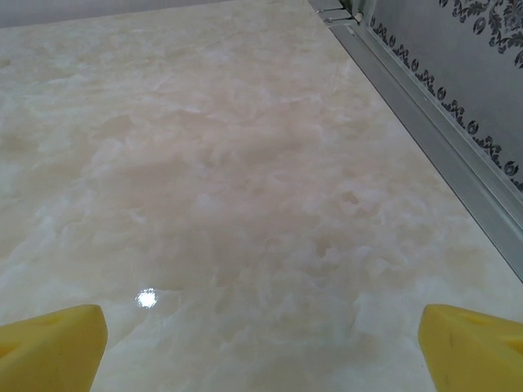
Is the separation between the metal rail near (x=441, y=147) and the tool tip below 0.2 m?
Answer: No
